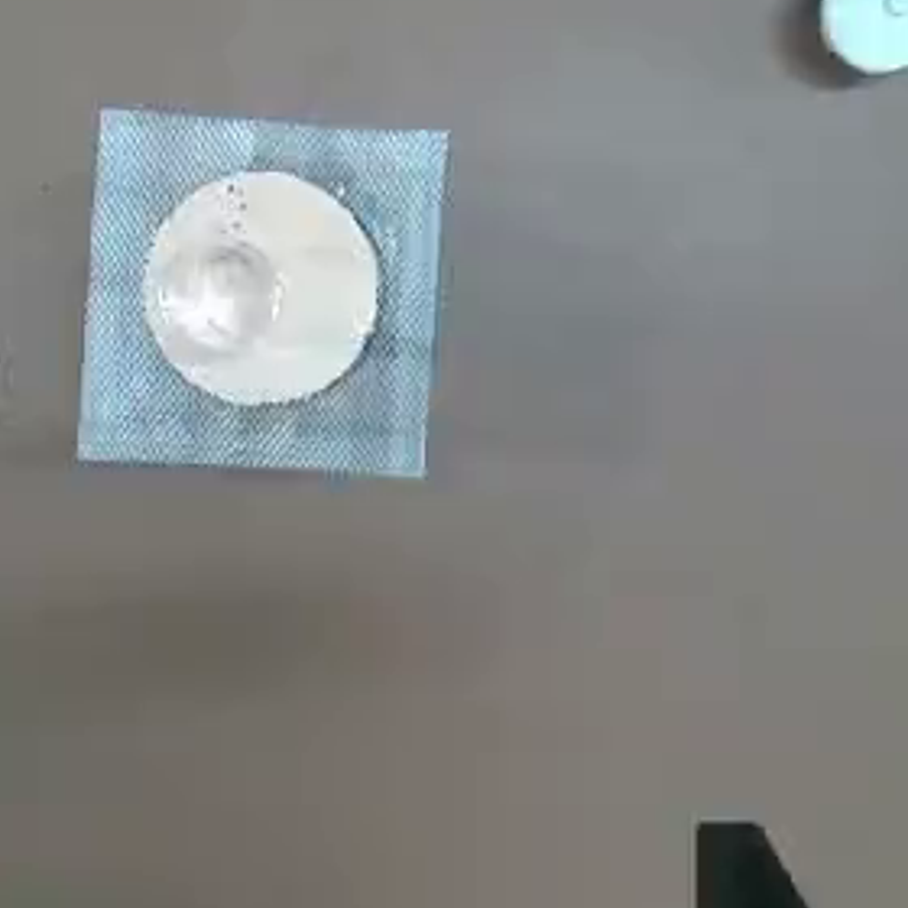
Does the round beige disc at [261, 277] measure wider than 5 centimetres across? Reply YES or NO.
YES

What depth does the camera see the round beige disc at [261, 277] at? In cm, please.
about 44.4 centimetres

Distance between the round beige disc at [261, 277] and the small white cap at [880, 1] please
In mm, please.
about 295 millimetres

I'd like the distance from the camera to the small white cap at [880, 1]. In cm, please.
about 53.1 centimetres

